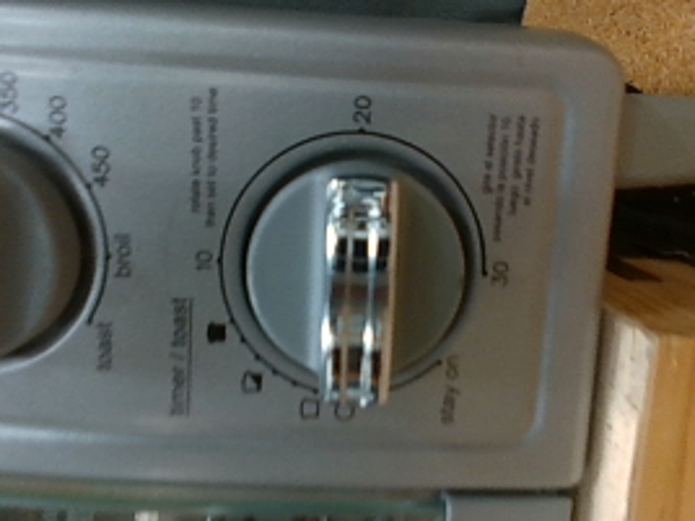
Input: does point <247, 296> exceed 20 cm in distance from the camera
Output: nope
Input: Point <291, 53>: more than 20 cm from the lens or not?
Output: nope
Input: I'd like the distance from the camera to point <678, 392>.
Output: 13.1 cm
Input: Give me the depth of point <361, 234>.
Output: 11.6 cm
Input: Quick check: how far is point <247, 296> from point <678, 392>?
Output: 7.3 cm
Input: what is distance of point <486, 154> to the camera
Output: 12.7 cm
